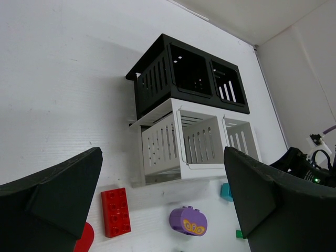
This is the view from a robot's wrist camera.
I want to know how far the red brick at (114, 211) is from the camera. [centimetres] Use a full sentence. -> From the viewpoint of this photo, the red brick at (114, 211) is 29.1cm away.
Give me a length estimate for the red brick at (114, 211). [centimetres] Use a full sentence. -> At full length, the red brick at (114, 211) measures close to 6.3cm.
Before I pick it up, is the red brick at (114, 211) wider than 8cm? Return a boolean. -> False
